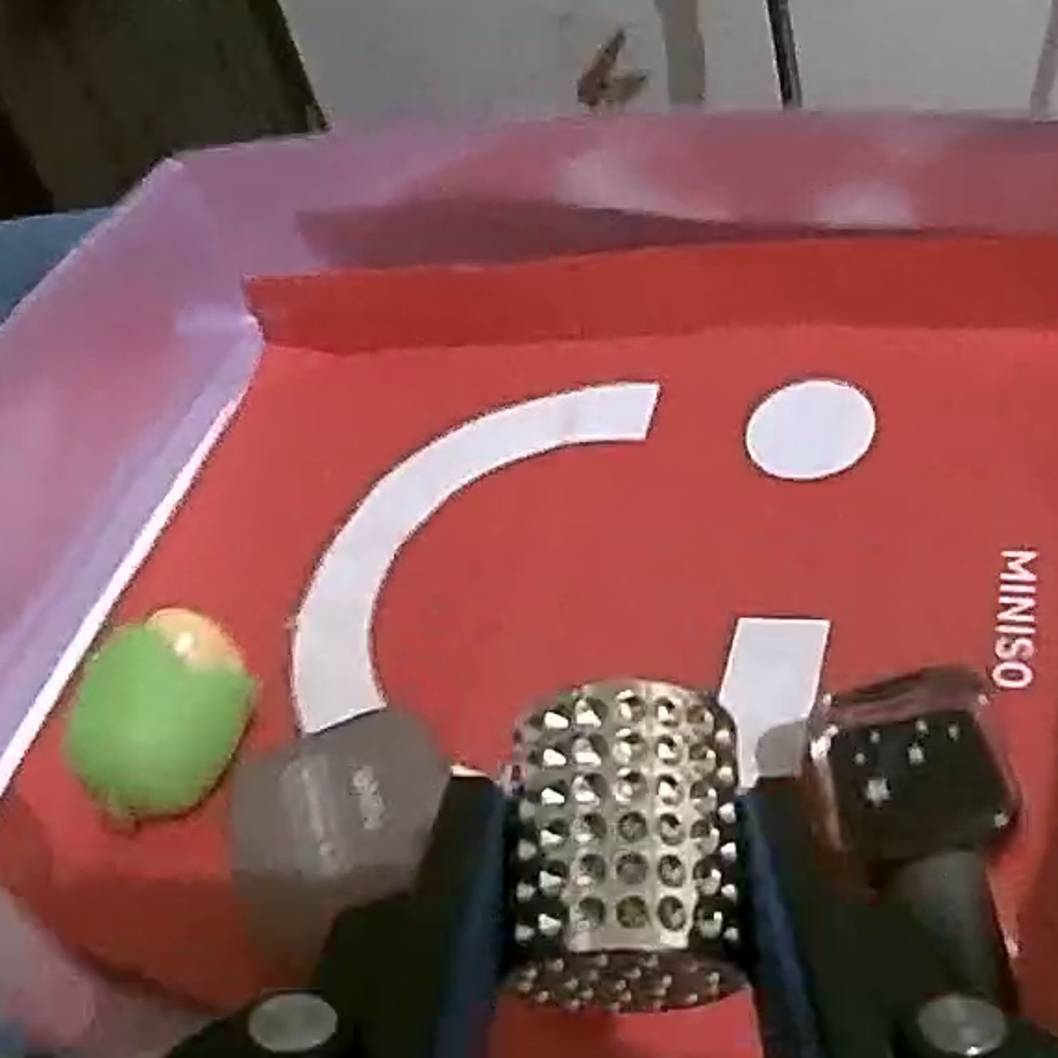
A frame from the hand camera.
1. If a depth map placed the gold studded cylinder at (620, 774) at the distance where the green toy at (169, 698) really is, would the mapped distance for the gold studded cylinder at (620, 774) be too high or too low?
too high
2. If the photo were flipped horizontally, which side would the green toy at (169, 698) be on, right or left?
right
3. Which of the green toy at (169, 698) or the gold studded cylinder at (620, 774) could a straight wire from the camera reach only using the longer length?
the green toy
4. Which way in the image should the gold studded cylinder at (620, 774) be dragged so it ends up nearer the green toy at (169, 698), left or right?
left
